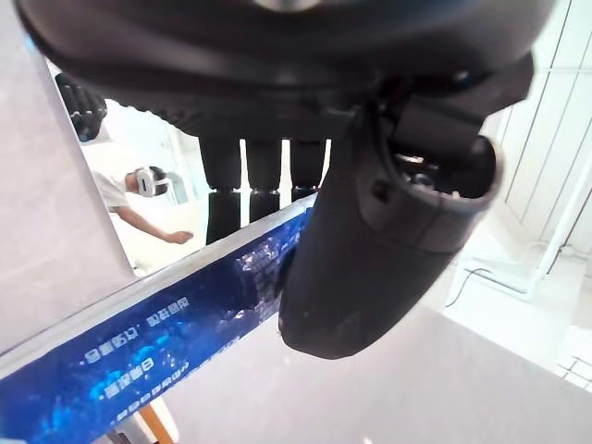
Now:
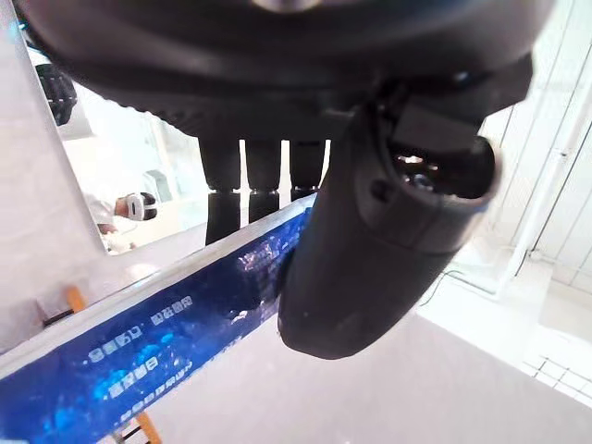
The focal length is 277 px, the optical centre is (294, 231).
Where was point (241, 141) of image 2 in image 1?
on the gripper
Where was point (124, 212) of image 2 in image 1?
moved
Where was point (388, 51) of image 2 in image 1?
on the gripper
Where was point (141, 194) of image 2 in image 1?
moved
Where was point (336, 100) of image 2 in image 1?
on the gripper
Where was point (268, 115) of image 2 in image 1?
on the gripper
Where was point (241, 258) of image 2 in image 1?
moved
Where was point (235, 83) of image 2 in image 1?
on the gripper
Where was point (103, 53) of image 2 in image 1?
on the gripper
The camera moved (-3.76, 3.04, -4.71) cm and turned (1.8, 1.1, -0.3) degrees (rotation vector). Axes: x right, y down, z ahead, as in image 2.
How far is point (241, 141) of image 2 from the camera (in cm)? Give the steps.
In image 1: it moves with the camera, so can't triangulate
Depth: about 5.7 cm
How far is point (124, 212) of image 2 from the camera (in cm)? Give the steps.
In image 1: it moved, so can't triangulate
Depth: about 5.4 cm
